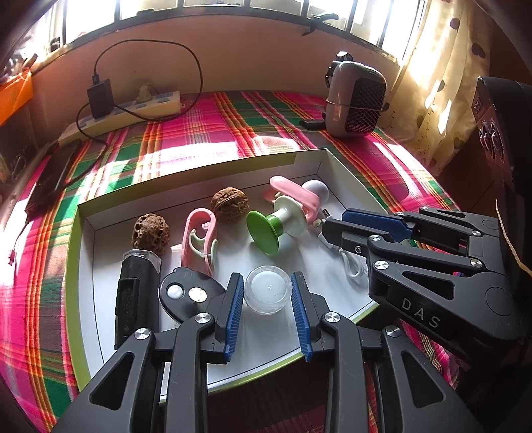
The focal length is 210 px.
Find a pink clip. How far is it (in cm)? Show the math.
Location: (200, 247)
Opposite edges: (182, 238), (217, 243)
Size in pixels = √((217 - 182)² + (243 - 238)²) = 35 px
True size ≈ 2.4 cm
Distance = focal length · true size / size in pixels = 210 · 2.4 / 35 = 14.4 cm
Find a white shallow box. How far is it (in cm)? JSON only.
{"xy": [104, 221], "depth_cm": 13.7}
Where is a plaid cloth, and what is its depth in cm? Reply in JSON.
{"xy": [229, 125], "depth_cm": 27.6}
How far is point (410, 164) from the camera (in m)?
0.307
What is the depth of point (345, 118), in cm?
26.1
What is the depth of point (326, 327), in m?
0.074
